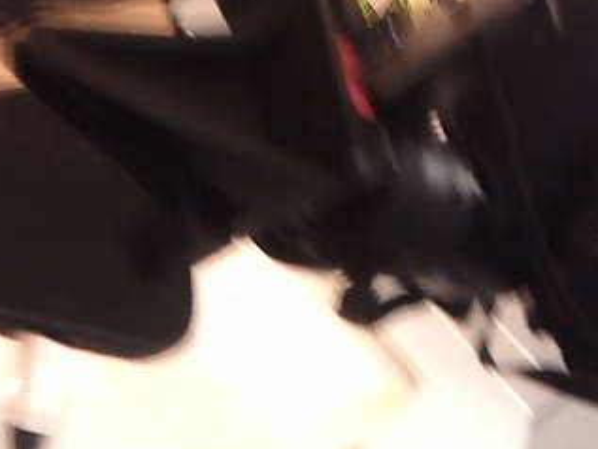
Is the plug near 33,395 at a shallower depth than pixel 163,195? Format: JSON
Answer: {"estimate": true}
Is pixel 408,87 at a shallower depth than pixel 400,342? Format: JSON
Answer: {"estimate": true}
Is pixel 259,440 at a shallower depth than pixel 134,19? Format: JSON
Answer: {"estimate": false}
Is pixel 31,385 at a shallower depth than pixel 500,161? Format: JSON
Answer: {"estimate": true}
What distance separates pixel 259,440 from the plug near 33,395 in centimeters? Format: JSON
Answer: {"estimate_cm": 41.7}
